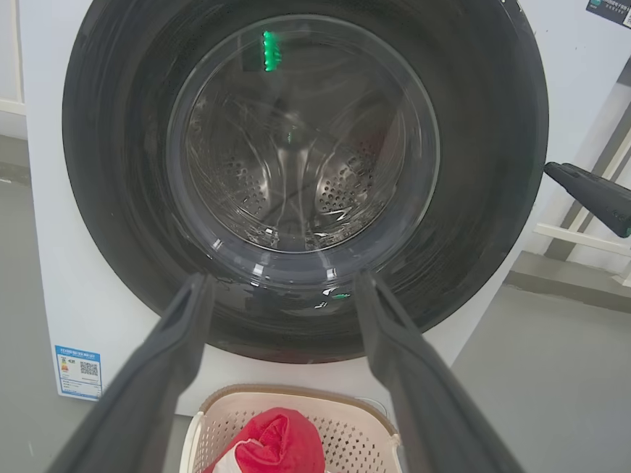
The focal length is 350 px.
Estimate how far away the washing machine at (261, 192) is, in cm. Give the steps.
Physical size ≈ 60.6 cm
Edges: (33, 192), (551, 192)
Apparent size = 551 − 33 = 518 px
Distance = focal length × physical size / apparent size = 350 × 60.6 / 518 = 40.9 cm
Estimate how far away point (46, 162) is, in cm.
38.8
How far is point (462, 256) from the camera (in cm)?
39.3
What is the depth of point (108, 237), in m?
0.40
